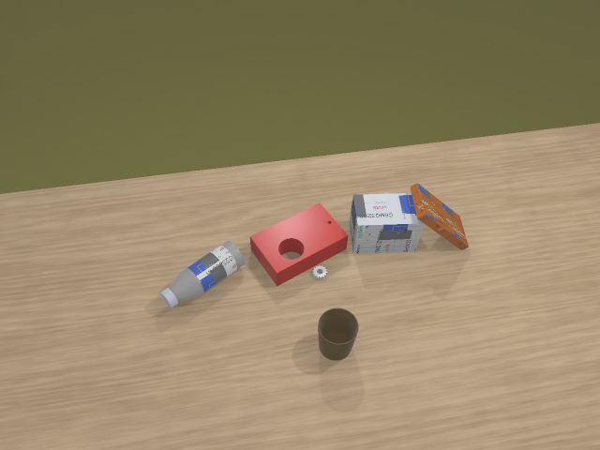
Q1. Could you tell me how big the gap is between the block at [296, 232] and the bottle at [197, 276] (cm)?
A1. 3

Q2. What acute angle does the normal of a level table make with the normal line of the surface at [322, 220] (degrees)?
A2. 0

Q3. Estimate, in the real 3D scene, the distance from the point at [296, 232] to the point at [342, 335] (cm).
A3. 19

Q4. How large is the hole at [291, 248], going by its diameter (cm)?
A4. 4

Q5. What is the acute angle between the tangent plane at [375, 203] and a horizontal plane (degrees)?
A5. 0

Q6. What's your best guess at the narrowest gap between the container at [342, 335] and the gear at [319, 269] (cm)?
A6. 9

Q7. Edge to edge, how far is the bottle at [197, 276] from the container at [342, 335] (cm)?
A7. 17

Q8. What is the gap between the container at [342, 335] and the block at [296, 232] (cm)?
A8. 11

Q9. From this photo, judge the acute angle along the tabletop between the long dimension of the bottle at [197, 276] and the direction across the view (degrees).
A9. 42

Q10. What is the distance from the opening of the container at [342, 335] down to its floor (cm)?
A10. 6

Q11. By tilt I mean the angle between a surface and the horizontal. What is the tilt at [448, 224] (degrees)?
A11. 45

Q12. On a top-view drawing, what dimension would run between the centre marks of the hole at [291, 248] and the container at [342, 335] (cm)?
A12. 17

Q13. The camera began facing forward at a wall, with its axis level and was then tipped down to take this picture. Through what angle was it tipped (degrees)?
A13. 52

